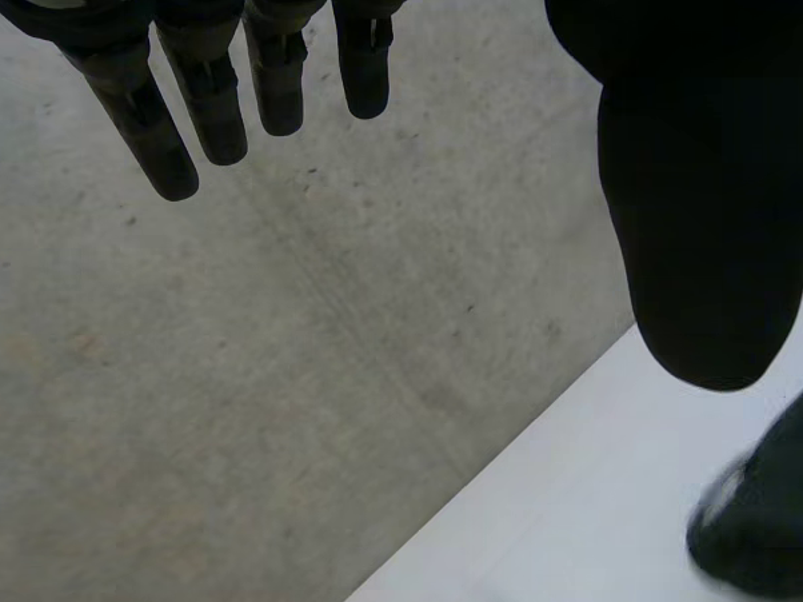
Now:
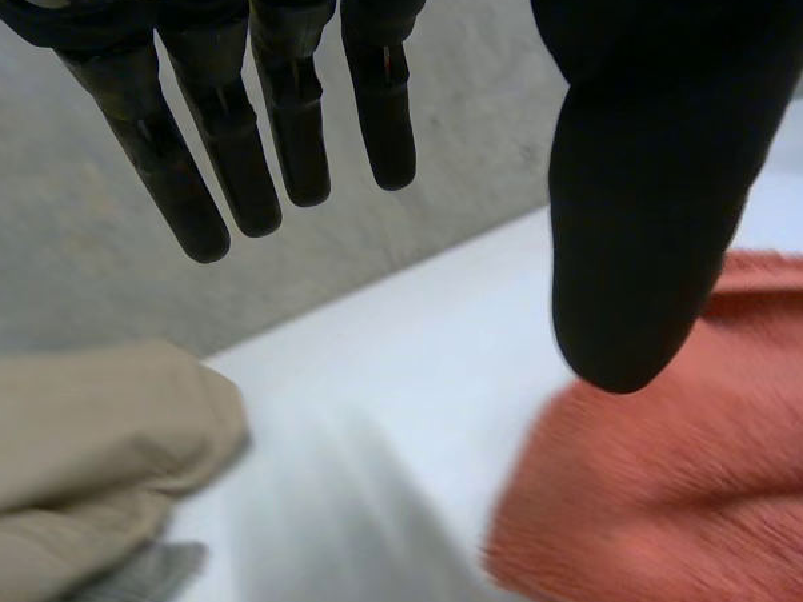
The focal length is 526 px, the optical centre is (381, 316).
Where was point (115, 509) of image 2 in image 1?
out of view
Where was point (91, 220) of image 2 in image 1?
[181, 528]
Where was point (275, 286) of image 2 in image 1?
[358, 533]
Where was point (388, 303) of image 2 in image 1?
[472, 527]
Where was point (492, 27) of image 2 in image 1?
[480, 240]
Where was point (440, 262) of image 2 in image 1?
[506, 461]
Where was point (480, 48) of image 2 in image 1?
[476, 261]
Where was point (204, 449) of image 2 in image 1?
out of view
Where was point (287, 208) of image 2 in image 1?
[350, 457]
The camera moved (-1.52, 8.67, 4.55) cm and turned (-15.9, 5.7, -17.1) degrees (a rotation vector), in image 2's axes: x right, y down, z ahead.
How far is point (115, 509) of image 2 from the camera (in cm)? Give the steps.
In image 1: out of view, so can't triangulate
Estimated depth ≈ 28.5 cm
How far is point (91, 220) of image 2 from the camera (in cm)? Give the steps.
In image 1: (181, 528)
Lens distortion: small
With the camera's turn undone = (181, 528) rotated by (15.9, -5.7, 17.1) degrees = (99, 306)
Disparity in y = 306 − 220 = 86 px
Pixels from centre = 306 − 316 = -10 px
Depth = (focal length × move down − pixels from centre × move ahead) ÷ disparity = (526 × 8.67 − (-10) × 4.55) ÷ 86 = (4560.42 − (-45.5)) ÷ 86 = 4605.92 ÷ 86 = 53.6 cm
